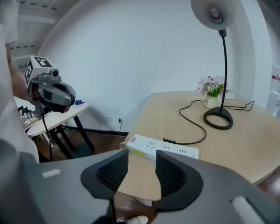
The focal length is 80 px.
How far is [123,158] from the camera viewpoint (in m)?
0.10

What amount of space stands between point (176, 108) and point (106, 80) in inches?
39.34

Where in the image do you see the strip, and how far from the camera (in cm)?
[162, 148], 19.2 cm

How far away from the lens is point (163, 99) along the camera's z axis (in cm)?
69.2

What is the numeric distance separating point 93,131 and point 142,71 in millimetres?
1598

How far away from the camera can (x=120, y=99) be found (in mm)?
1144

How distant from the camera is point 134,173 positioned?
0.17 meters

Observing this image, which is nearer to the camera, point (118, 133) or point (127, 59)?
point (127, 59)

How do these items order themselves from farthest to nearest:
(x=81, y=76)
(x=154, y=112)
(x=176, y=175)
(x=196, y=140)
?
(x=81, y=76), (x=154, y=112), (x=196, y=140), (x=176, y=175)

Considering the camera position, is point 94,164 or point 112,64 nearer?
point 94,164

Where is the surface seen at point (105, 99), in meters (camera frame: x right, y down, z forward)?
(-0.538, -0.196, 1.199)

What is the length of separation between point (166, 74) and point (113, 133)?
53.98 inches

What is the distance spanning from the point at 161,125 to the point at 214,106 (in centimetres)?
34.1

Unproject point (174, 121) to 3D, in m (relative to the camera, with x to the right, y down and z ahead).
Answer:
(0.162, 0.043, 0.353)

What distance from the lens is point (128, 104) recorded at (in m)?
1.15

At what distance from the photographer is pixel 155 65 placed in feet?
2.72

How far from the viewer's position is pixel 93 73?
104.1 centimetres

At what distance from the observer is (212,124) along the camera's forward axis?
10.23 inches
